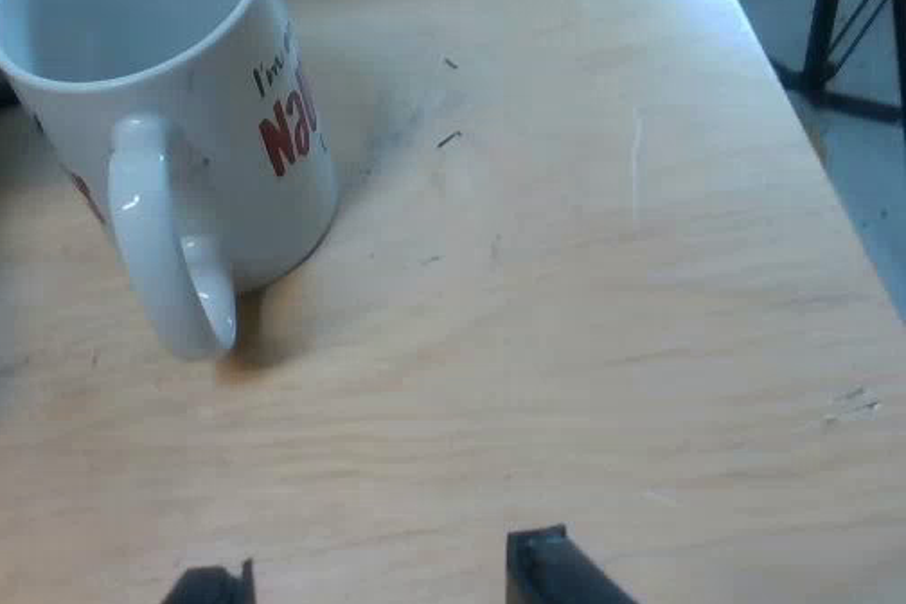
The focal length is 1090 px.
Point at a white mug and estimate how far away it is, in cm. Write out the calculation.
Position in the image: (175, 112)
Edges: (75, 177), (295, 45)
Apparent size = √((295 - 75)² + (177 - 45)²) = 257 px
Real size ≈ 7.2 cm
Depth = focal length × real size / apparent size = 1090 × 7.2 / 257 = 30.5 cm
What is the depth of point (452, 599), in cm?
28.1
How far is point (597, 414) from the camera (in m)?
0.30
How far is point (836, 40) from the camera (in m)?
1.24
